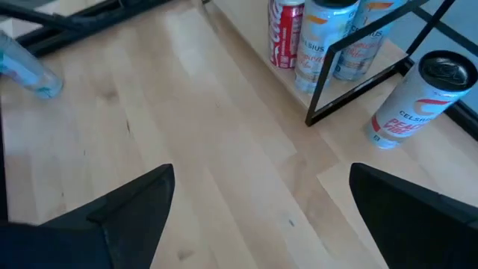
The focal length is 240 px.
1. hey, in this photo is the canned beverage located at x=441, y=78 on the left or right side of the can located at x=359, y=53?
right
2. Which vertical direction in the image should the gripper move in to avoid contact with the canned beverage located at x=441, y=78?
down
